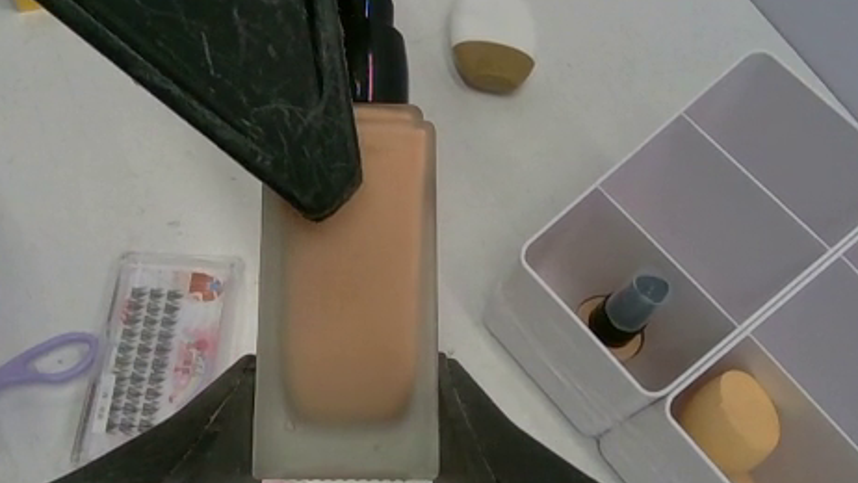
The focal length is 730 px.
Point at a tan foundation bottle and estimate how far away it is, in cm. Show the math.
Location: (350, 279)
Edge pixels: (264, 221), (435, 221)
Apparent size = 435 − 264 = 171 px
Physical size ≈ 3.0 cm
Distance = focal length × physical size / apparent size = 730 × 3.0 / 171 = 12.8 cm
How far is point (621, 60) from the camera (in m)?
0.528
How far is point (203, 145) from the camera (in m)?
0.432
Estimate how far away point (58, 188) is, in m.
0.403
